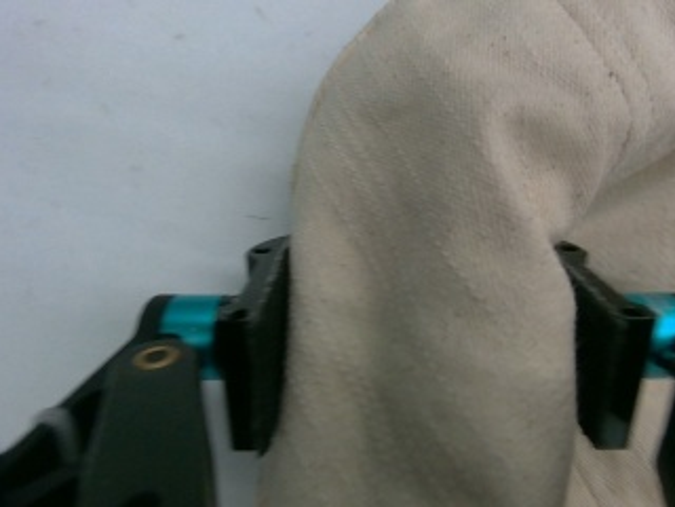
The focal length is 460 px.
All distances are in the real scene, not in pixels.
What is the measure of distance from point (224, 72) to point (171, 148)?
2.6cm

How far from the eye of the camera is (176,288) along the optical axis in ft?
0.371

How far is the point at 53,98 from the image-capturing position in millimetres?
128

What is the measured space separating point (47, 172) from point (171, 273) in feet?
0.145

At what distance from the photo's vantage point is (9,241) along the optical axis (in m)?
0.118

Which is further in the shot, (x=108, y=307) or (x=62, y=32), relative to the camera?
(x=62, y=32)

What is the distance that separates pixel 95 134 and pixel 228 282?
0.057 metres

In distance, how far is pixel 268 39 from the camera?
0.428 feet

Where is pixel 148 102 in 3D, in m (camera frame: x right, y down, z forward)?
(-0.051, -0.041, 0.127)

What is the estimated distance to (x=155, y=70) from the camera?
0.424 feet

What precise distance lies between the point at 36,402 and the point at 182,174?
0.063 meters

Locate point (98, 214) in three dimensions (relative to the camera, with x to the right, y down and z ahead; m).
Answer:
(-0.060, -0.010, 0.119)

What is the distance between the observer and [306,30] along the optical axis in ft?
0.428

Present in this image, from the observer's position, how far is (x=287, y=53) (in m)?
0.129

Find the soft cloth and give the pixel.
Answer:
(444, 317)

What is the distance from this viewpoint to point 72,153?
124 millimetres
